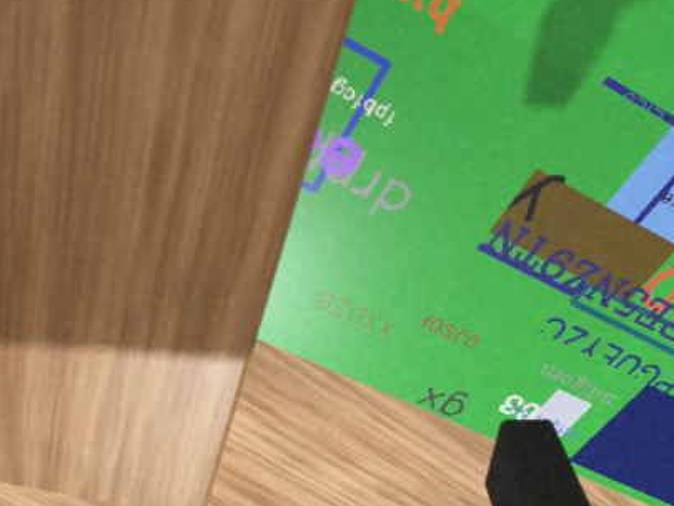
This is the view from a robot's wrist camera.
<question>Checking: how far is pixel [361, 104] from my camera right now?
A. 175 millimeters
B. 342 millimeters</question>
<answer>A</answer>
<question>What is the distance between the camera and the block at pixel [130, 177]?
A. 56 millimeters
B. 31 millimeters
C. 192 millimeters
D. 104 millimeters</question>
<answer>D</answer>
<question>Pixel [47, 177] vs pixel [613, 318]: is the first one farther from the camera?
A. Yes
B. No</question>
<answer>B</answer>
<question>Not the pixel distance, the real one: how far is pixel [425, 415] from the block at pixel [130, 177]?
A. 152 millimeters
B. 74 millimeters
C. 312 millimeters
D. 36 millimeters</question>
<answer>A</answer>
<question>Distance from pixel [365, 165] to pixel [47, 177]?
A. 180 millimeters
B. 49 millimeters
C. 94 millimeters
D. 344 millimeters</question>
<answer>C</answer>
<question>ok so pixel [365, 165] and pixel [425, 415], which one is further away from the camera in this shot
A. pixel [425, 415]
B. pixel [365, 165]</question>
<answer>A</answer>
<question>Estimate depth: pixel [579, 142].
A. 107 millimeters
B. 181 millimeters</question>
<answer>B</answer>
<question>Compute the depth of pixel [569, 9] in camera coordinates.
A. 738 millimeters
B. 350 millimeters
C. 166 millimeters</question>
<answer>C</answer>
